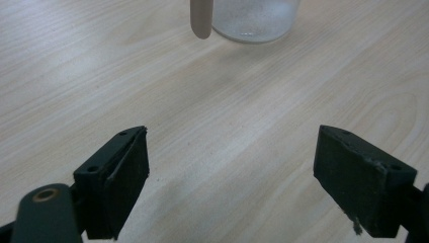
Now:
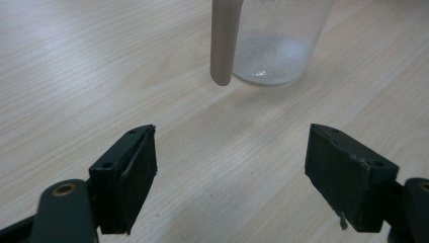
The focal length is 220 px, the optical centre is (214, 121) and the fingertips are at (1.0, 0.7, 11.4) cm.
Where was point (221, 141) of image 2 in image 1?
[201, 94]
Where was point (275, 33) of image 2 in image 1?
out of view
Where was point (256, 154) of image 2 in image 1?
[235, 106]
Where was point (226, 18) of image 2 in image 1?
out of view
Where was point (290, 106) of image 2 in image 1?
[273, 63]
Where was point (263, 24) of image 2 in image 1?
out of view
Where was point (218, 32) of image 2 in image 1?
out of view
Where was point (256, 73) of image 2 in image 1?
[240, 30]
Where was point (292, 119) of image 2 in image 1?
[274, 75]
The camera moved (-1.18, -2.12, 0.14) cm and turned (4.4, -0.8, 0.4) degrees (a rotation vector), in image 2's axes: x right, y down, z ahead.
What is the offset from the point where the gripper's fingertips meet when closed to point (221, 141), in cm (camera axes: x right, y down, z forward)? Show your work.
In image 1: (201, 94)
Lens distortion: small
Without the rotation = (201, 94) rotated by (-4.4, 0.8, -0.4) degrees = (204, 111)
Shift in y = 111 − 141 = -30 px
Pixels from centre = 111 − 121 = -10 px
Depth = (focal length × move down − pixels from centre × move ahead) ÷ shift = (220 × (-2.12) − (-10) × 0.14) ÷ (-30) = (-466.4 − (-1.4)) ÷ (-30) = -465 ÷ (-30) = 15.5 cm
Right of the camera = (x − centre x) × depth ÷ focal length = (221 − 214) × 15.5 ÷ 220 = 0.5 cm
Down from the camera = (y − centre y) × depth ÷ focal length = (141 − 121) × 15.5 ÷ 220 = 1.4 cm
From the fingertips = (right, down, depth) − fingertips = (0.5, 1.4, 15.5) − (1.0, 0.7, 11.4) = (-0.5, 0.7, 4.1) cm
Between the fingers? no
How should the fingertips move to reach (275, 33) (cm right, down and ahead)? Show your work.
In image 1: out of view, so can't triangulate
Estimated depth ≈ 15.4 cm
Right of the camera = (x − centre x) × depth ÷ focal length = (275 − 214) × 15.4 ÷ 220 = 4.3 cm
Down from the camera = (y − centre y) × depth ÷ focal length = (33 − 121) × 15.4 ÷ 220 = -6.2 cm
From the fingertips = (right, down, depth) − fingertips = (4.3, -6.2, 15.4) − (1.0, 0.7, 11.4) = (3.3, -6.9, 4.0) cm
Between the fingers? no
